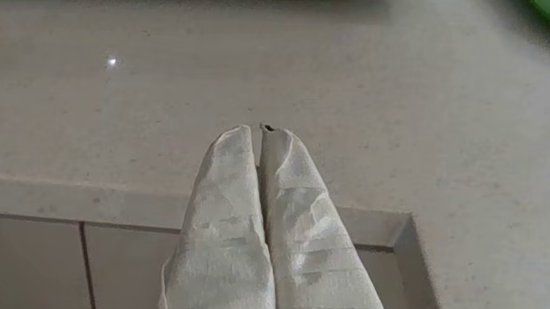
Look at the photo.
| closest between the spot at pixel <235, 47> and the spot at pixel <69, 100> | the spot at pixel <69, 100> |
| the spot at pixel <69, 100> → the spot at pixel <1, 143> length | 0.057 m |
| estimated depth of the spot at pixel <28, 189> | 0.314 m |
